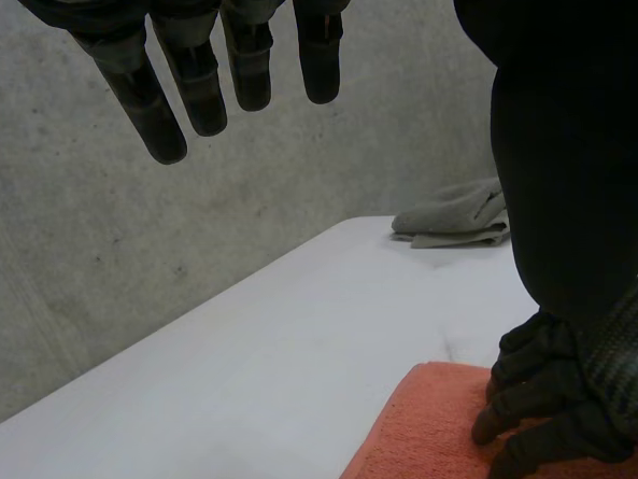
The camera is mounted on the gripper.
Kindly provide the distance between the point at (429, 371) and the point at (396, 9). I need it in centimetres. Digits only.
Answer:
111.8
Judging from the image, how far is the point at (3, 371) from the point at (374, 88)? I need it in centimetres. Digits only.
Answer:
98.3
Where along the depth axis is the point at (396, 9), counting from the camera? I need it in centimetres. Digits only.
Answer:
117.6
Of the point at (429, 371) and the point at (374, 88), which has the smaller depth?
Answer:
point at (429, 371)
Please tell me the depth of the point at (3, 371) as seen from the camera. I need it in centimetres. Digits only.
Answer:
58.7
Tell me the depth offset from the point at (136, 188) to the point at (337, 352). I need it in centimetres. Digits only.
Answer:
-22.6
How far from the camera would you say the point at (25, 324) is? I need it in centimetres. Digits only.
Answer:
60.5
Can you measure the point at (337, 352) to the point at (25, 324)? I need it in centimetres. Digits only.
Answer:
45.6
